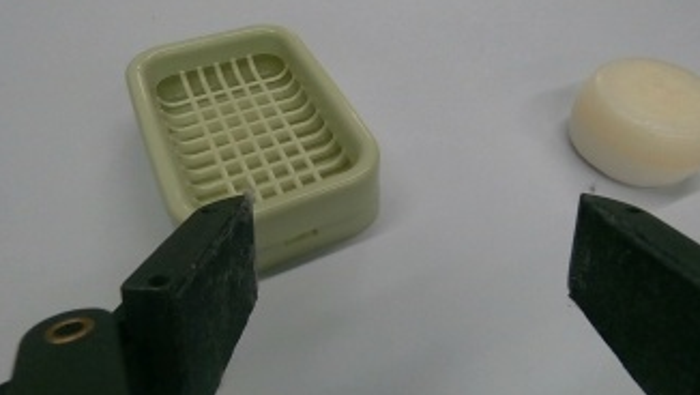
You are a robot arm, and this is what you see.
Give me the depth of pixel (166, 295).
7 centimeters

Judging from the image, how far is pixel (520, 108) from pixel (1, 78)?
29 centimeters

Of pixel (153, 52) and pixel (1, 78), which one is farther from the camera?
pixel (1, 78)

